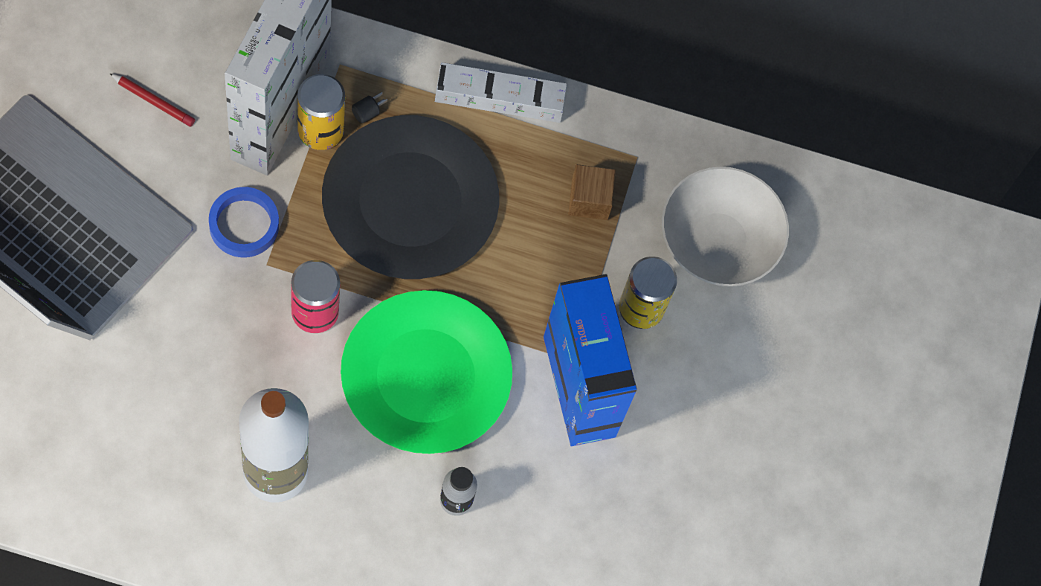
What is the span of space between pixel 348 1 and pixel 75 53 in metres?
0.742

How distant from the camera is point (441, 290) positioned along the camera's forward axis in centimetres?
327.3

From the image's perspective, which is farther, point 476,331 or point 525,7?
point 525,7

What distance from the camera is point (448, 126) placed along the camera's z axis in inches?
131.70

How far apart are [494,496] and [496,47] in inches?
42.26

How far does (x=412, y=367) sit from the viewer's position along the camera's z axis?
127.00 inches

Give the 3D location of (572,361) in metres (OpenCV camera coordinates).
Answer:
(0.068, 0.090, 3.075)

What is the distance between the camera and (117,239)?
3.246 meters

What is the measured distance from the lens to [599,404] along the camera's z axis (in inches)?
119.74

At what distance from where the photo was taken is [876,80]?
3.724m

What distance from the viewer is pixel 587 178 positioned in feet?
10.798

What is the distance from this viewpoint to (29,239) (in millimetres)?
3234

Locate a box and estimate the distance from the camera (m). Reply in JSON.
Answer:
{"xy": [589, 360], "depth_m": 3.024}

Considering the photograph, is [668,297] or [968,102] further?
[968,102]

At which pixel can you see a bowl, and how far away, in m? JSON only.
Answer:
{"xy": [725, 226], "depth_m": 3.344}

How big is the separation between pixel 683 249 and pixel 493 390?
1.152ft

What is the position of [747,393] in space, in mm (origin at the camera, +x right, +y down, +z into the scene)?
(319, 142, 3263)

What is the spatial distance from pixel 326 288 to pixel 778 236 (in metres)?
0.659
